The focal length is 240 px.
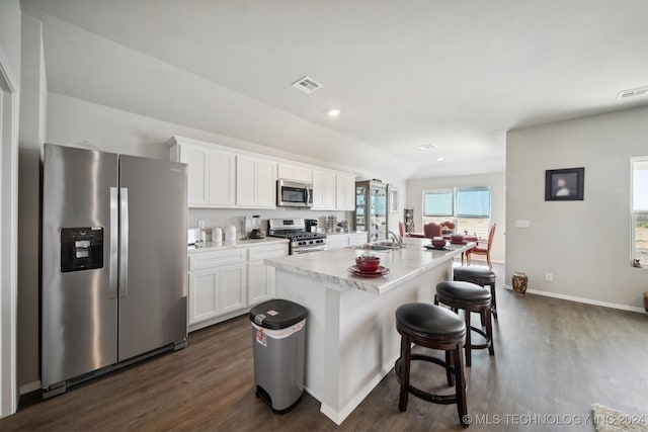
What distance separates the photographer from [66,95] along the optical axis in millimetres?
2455

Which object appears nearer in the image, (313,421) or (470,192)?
(313,421)

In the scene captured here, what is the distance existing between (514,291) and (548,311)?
682 millimetres

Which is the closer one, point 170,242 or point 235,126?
point 170,242

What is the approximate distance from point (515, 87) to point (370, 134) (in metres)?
2.20

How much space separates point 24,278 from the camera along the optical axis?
5.64 ft

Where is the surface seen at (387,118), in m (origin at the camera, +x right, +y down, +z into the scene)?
(1.01, -1.55, 3.77)

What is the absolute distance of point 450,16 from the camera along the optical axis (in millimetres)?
1760

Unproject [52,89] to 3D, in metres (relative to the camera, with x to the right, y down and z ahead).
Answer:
(-2.72, -1.26, 2.36)

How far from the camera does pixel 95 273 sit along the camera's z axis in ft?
6.27

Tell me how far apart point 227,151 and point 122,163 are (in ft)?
4.67

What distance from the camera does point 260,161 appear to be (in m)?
3.75

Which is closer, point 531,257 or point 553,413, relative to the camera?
point 553,413

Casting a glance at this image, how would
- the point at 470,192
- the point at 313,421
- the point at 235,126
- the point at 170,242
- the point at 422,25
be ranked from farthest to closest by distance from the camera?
the point at 470,192
the point at 235,126
the point at 170,242
the point at 422,25
the point at 313,421

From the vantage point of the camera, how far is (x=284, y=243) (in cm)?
366

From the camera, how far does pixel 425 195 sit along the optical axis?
318 inches

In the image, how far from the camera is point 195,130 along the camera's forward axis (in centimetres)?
337

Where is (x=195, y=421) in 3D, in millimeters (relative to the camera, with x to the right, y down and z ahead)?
(-838, 1345, 1546)

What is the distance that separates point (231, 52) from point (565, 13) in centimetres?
268

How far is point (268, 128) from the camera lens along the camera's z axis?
148 inches

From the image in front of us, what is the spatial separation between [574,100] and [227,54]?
427 centimetres

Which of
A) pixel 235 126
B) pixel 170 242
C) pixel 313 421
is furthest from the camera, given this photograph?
pixel 235 126

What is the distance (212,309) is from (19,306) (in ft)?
4.82
